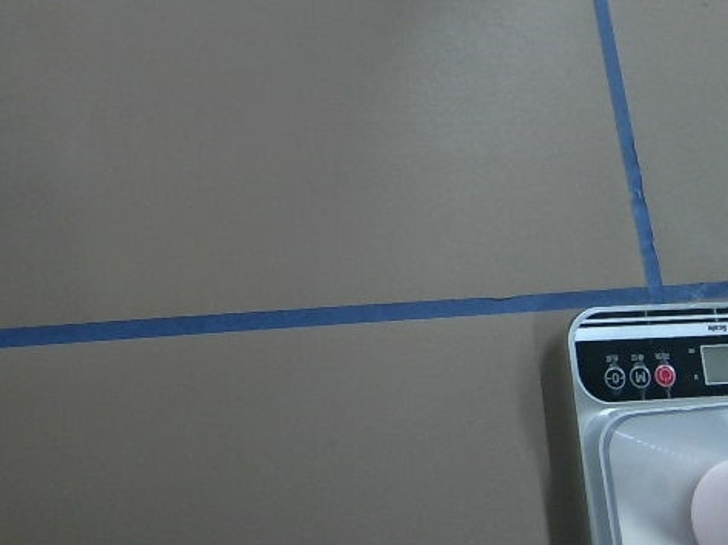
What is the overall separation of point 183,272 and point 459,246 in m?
0.157

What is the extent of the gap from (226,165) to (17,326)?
0.140 metres

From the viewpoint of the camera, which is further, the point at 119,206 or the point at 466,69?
the point at 466,69

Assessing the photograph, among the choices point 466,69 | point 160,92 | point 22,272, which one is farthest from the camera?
point 466,69

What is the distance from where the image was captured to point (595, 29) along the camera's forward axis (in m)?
0.454

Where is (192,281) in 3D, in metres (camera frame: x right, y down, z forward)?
(-0.093, 0.005, 0.383)

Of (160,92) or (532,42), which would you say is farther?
(532,42)

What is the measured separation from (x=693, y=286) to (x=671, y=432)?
10.0cm

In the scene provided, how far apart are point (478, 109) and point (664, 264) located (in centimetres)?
14.4

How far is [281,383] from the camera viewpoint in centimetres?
38.3

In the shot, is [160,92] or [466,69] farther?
[466,69]

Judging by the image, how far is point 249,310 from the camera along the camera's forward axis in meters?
0.386

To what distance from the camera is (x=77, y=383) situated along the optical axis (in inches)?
14.30

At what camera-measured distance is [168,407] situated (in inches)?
14.56

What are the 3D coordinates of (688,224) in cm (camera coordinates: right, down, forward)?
(19.5, -2.9, 44.3)

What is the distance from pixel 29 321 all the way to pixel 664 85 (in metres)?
0.400

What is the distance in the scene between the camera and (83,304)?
37.0 centimetres

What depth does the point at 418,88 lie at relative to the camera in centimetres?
42.6

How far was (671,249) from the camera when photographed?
0.439 meters

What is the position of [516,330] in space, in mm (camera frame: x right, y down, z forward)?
(86, 33, 412)

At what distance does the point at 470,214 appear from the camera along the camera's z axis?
41.9cm

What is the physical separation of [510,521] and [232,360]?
0.172 metres

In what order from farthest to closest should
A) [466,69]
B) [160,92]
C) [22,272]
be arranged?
1. [466,69]
2. [160,92]
3. [22,272]
